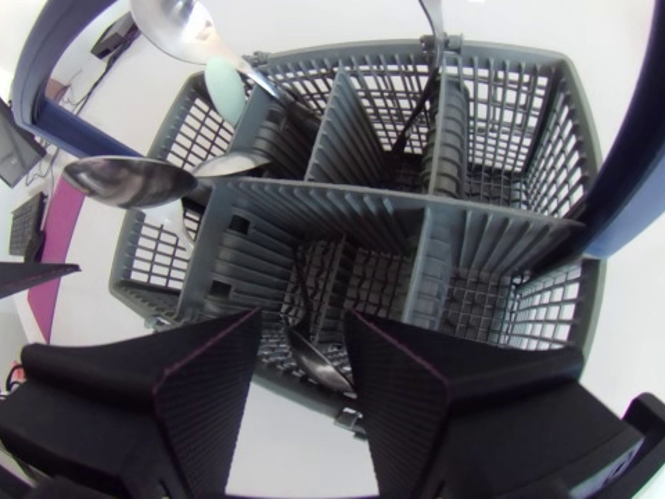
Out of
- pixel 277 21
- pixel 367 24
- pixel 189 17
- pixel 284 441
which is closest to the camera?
pixel 189 17

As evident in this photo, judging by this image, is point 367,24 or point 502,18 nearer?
point 502,18

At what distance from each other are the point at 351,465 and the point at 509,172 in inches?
9.38

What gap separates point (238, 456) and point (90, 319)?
0.996ft

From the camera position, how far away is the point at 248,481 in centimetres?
21.2

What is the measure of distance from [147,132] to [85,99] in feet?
1.845

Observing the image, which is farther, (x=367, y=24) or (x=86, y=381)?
(x=367, y=24)

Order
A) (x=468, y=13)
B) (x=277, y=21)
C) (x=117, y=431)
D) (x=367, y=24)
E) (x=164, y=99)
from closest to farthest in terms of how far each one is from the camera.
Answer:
(x=117, y=431), (x=468, y=13), (x=367, y=24), (x=277, y=21), (x=164, y=99)

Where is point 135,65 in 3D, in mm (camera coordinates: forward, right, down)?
(514, -436, -410)

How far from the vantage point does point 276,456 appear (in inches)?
8.27

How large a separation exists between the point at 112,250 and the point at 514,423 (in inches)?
17.87

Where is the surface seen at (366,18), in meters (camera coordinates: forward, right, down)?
(0.283, 0.044, -0.257)

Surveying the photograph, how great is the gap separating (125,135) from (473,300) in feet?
1.792

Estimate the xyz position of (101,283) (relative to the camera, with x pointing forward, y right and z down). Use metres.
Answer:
(0.349, -0.317, 0.052)

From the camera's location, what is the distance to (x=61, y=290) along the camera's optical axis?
409 millimetres

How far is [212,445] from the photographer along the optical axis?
2.41 inches

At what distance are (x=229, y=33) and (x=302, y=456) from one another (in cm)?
53.4

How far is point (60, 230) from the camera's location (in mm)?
459

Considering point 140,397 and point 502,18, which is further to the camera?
point 502,18

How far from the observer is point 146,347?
2.14 inches

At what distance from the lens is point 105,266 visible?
0.353 metres

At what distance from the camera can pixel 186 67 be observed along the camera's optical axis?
399mm

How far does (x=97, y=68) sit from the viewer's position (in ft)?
2.264
